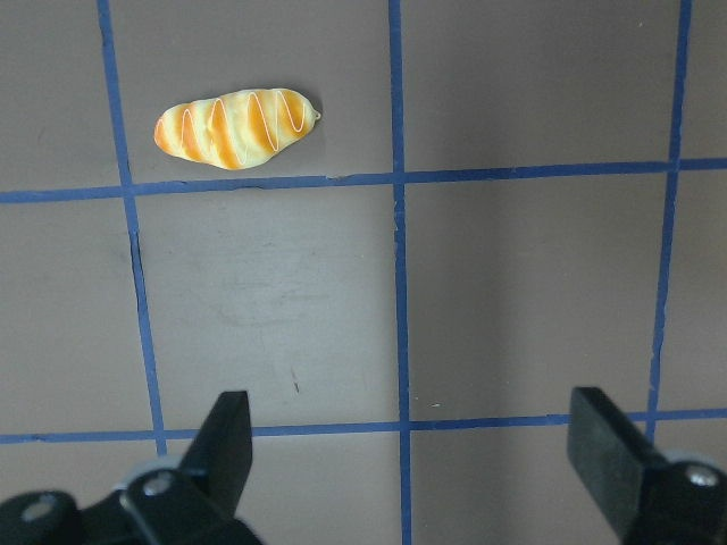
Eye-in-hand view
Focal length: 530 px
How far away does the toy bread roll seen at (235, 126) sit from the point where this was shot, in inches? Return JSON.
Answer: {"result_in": 16.7}
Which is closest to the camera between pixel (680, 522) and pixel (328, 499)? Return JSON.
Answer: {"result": "pixel (680, 522)"}
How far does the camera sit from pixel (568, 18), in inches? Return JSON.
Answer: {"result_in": 17.2}
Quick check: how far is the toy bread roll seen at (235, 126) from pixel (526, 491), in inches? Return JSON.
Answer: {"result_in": 17.5}
